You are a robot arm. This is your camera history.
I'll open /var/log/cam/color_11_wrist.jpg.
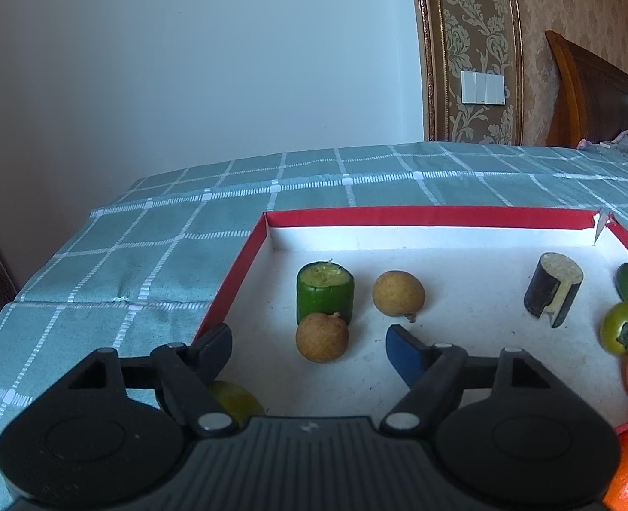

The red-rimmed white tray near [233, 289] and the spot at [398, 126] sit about 745 mm from each other.
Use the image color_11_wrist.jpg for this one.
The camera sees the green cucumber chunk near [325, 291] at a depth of 169 mm.
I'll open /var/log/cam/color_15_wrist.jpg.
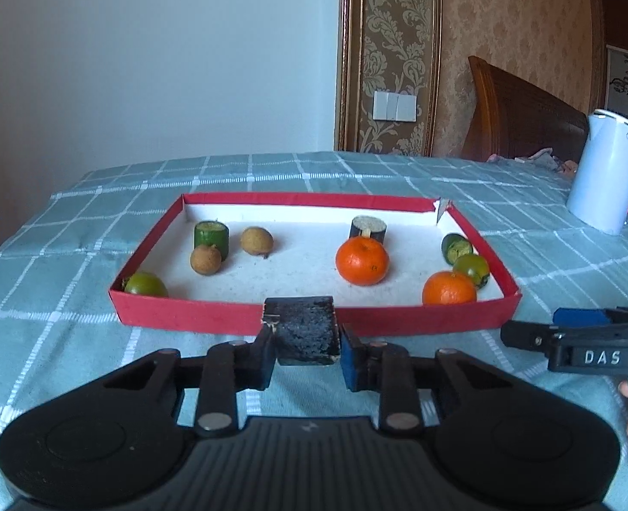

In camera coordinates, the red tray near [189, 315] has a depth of 202 mm.
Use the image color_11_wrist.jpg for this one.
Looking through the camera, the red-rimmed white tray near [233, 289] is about 187 mm away.
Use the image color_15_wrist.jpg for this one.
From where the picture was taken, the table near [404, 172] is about 584 mm away.
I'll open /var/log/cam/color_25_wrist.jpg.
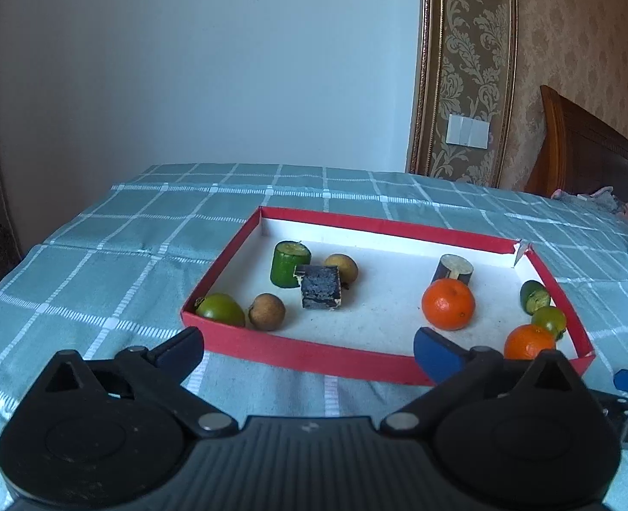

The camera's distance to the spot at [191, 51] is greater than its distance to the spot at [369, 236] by 292 mm.
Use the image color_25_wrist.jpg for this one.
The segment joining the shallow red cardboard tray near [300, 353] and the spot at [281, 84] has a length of 744 mm.
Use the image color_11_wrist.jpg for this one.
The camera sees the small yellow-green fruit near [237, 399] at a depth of 115 mm.
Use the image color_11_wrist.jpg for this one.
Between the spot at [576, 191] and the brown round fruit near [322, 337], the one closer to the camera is the brown round fruit near [322, 337].
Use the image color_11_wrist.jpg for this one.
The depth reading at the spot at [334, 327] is 155 mm.
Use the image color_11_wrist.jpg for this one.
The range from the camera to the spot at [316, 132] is 735 mm.
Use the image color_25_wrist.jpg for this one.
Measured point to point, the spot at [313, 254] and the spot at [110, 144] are 713 mm apart.
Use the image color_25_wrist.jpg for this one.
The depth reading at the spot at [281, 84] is 739 mm.
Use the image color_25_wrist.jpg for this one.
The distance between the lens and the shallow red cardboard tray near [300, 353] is 190 mm.
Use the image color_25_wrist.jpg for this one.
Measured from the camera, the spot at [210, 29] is 619 mm away.
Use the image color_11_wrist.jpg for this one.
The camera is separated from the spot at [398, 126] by 779 mm.
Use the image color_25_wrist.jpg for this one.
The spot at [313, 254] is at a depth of 331 mm.
